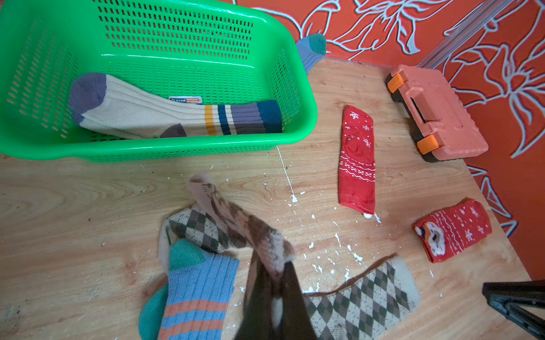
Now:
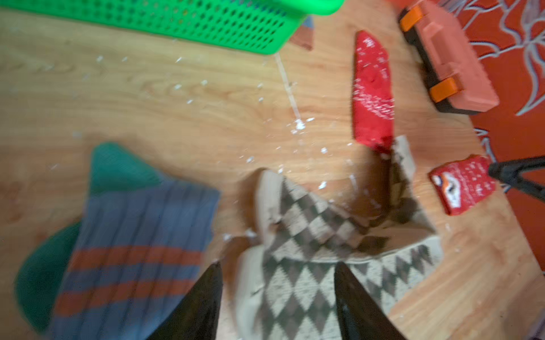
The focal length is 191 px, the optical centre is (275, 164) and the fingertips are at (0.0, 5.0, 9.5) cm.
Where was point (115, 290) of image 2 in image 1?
[182, 325]
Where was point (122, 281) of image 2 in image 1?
[185, 320]
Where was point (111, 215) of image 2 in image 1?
[182, 283]
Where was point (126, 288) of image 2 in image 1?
[188, 324]
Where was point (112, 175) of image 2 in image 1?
[180, 258]
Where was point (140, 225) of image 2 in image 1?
[195, 288]
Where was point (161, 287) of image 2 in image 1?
[205, 323]
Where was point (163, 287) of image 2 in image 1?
[206, 324]
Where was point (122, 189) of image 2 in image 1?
[186, 266]
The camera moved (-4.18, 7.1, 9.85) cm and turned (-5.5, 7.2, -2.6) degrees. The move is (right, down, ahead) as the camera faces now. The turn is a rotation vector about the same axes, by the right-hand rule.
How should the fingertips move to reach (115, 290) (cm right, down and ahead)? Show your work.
Match in image 1: (182, 325)
Lens distortion: small
Corrected for the turn = (182, 325) rotated by (5.5, -7.2, 2.6) degrees = (152, 301)
Disparity in x = 152 − 115 = 37 px
Pixels from centre = 152 − 275 = -123 px
Depth = (focal length × move right − pixels from centre × move ahead) ÷ disparity = (191 × (-4.18) − (-123) × 9.85) ÷ 37 = (-798.38 − (-1211.55)) ÷ 37 = 413.17 ÷ 37 = 11.2 cm
Right of the camera ≈ -9.4 cm
Down from the camera ≈ 7.0 cm
Offset = (right, down, depth) − fingertips = (-9.4, 7.0, 11.2) − (0.0, 5.0, 9.5) = (-9.4, 2.0, 1.7) cm
Between the fingers? no
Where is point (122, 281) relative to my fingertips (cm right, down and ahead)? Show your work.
Match in image 1: (185, 320)
Lens distortion: small
Corrected for the turn = (185, 320) rotated by (5.5, -7.2, 2.6) degrees = (155, 296)
Disparity in x = 155 − 122 = 33 px
Pixels from centre = 155 − 275 = -120 px
Depth = (focal length × move right − pixels from centre × move ahead) ÷ disparity = (191 × (-4.18) − (-120) × 9.85) ÷ 33 = (-798.38 − (-1182)) ÷ 33 = 383.62 ÷ 33 = 11.6 cm
Right of the camera ≈ -9.3 cm
Down from the camera ≈ 6.7 cm
Offset = (right, down, depth) − fingertips = (-9.3, 6.7, 11.6) − (0.0, 5.0, 9.5) = (-9.3, 1.7, 2.1) cm
Between the fingers? no
